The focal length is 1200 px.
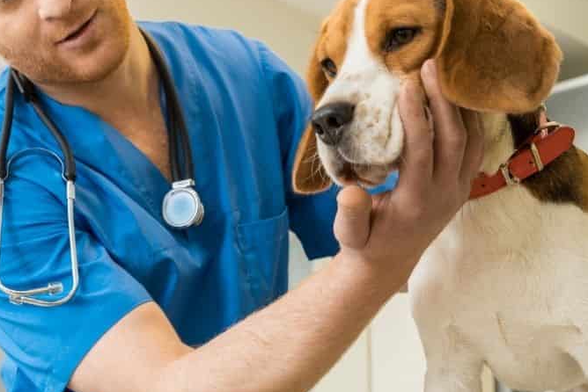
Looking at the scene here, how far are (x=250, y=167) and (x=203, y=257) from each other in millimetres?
122

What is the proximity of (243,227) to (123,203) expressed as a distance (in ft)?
0.45

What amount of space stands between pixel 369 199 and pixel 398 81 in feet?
0.46

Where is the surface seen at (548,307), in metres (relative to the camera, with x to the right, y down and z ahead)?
(0.20, 0.09, 0.96)

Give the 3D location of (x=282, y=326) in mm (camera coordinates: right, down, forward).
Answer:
(-9, 100, 916)

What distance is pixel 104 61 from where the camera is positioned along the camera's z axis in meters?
1.24

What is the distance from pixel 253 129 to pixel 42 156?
274 mm

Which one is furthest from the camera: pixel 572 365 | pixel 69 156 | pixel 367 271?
pixel 69 156

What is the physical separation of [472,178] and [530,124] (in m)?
0.15

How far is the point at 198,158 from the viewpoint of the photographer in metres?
1.32

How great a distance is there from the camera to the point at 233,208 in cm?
129

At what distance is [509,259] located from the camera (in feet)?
3.19

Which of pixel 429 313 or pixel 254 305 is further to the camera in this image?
pixel 254 305

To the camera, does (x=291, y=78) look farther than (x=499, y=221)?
Yes

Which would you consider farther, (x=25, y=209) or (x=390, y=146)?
(x=25, y=209)

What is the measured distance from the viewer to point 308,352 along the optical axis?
0.91 m

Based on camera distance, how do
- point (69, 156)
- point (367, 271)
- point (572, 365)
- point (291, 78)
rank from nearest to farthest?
point (367, 271) → point (572, 365) → point (69, 156) → point (291, 78)

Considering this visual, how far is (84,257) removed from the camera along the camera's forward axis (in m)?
1.13

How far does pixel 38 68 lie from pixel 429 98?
1.65ft

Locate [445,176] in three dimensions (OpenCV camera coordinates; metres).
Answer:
(0.11, -0.01, 0.86)

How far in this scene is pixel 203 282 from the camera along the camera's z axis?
1.29m

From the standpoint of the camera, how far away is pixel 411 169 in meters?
0.85

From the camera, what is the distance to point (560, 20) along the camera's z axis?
386 centimetres
